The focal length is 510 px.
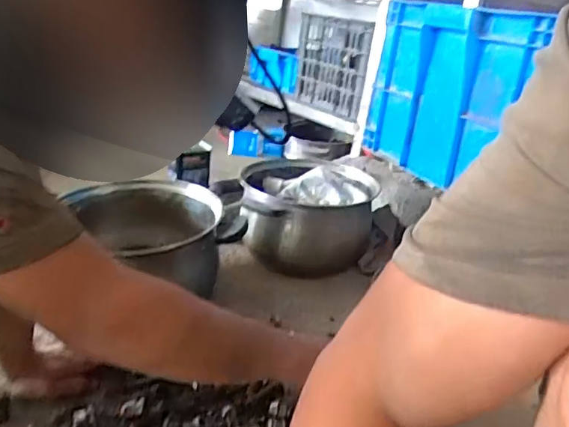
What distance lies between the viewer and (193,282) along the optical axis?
0.866m

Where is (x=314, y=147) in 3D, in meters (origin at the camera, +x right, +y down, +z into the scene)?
(0.095, -0.204, 1.600)

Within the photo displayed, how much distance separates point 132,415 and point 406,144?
2.180ft

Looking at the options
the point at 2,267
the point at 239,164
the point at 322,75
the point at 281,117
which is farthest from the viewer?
the point at 281,117

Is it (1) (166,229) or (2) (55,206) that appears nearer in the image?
(2) (55,206)

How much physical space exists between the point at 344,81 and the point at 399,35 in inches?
24.21

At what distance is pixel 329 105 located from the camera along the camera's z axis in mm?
1587

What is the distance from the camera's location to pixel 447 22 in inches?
33.08

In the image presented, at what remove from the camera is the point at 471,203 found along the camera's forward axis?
0.183 metres

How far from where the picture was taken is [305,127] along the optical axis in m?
1.690

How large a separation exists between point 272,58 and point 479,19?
1.143 m

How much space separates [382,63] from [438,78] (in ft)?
0.421

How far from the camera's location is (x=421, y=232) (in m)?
0.218

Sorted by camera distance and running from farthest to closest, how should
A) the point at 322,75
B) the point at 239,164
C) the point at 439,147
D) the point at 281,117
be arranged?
the point at 281,117 > the point at 322,75 > the point at 239,164 > the point at 439,147

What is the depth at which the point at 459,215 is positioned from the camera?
189mm

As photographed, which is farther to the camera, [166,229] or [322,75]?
[322,75]

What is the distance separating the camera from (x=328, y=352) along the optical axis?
11.35 inches

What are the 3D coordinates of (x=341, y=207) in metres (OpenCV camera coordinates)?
(0.103, -0.011, 0.915)

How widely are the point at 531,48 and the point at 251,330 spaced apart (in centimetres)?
56.9

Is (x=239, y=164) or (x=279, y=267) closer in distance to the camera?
(x=279, y=267)

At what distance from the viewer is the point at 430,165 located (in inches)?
36.76

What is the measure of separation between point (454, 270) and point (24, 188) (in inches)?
11.44

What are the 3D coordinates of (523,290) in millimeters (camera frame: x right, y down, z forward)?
(74, 24, 156)
